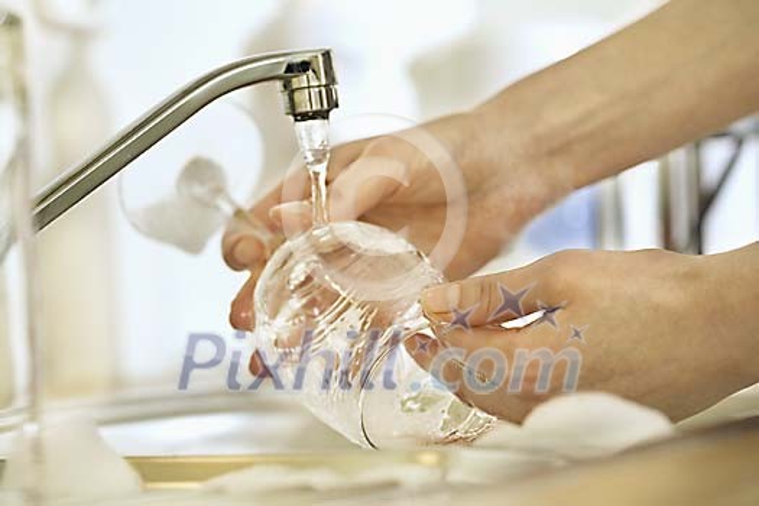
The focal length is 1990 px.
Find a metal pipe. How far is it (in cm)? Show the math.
Pixel: (184, 104)
Edges: (36, 197), (328, 55)
Span in the image = sqrt((328 - 36)^2 + (197 - 55)^2) = 325 px
Real span: about 14.5 cm
Depth = focal length * real span / span in the image = 1990 * 14.5 / 325 = 88.8 cm
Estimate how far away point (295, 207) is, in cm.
105.1
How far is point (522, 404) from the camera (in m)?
0.861
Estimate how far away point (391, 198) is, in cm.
111.0
